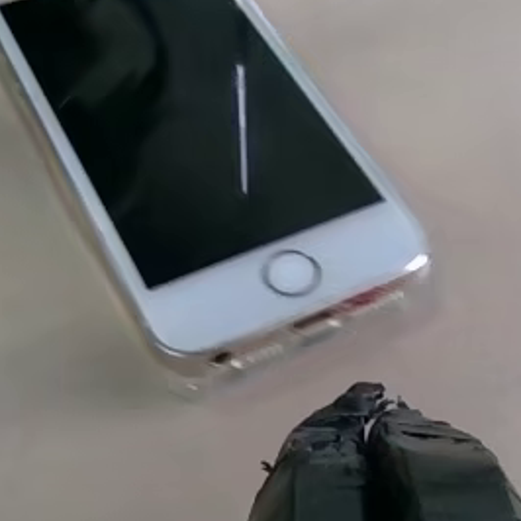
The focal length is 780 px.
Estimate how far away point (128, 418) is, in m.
0.143
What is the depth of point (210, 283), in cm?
14.6
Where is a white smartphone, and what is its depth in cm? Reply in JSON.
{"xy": [243, 226], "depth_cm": 15.1}
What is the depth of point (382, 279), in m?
0.153
